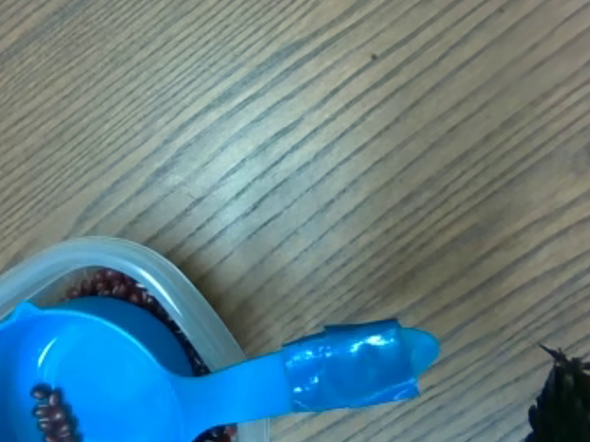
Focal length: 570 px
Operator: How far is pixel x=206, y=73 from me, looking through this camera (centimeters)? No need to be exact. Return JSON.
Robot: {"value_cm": 27}
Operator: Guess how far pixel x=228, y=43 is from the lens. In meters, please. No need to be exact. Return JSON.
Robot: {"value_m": 0.27}
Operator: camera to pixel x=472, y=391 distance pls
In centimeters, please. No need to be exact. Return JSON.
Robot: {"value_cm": 26}
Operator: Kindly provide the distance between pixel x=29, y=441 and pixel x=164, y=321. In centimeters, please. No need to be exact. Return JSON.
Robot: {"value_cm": 8}
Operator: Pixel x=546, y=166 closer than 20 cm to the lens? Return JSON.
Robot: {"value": false}
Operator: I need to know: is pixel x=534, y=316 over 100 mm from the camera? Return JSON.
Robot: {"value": true}
